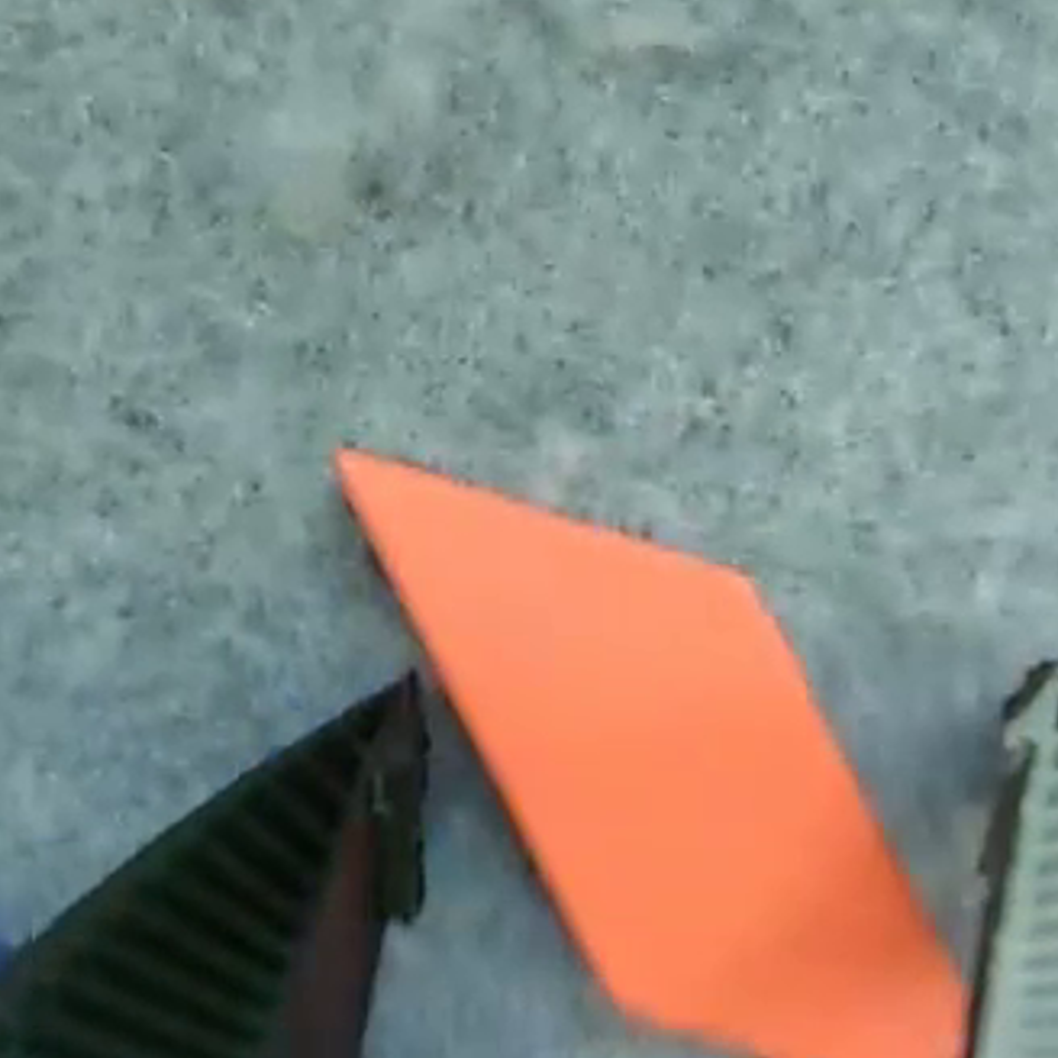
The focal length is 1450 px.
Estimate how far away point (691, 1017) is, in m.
0.114
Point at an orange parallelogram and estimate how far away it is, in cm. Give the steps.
Location: (620, 675)
Edges: (527, 840), (811, 693)
Size in pixels = √((811 - 527)² + (840 - 693)²) = 320 px
True size ≈ 2.6 cm
Distance from the camera = focal length × true size / size in pixels = 1450 × 2.6 / 320 = 11.8 cm
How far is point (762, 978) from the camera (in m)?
0.115
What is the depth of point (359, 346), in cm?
12.5
